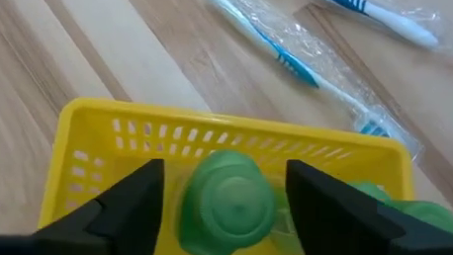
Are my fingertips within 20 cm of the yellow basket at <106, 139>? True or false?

true

